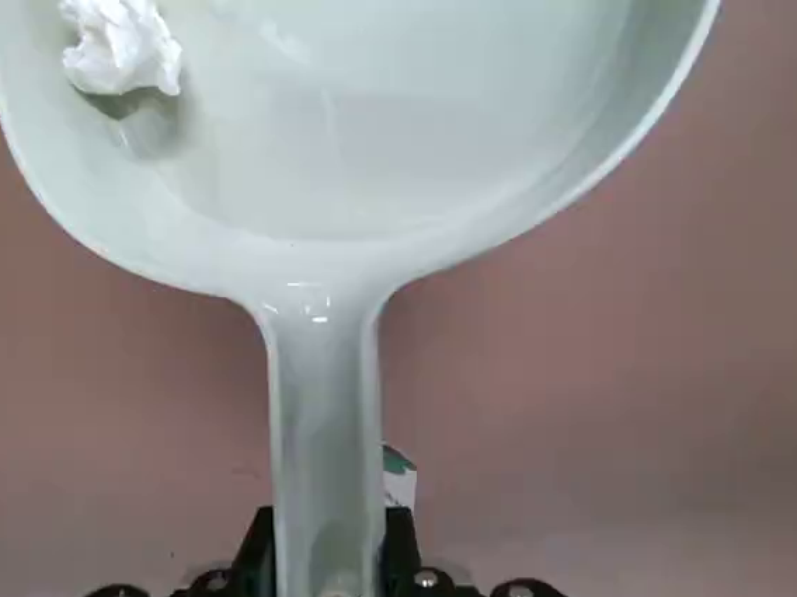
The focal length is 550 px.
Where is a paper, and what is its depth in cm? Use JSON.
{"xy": [119, 44], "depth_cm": 18.6}
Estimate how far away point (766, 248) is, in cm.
38.5
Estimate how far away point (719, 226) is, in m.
0.38
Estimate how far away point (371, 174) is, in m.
0.19
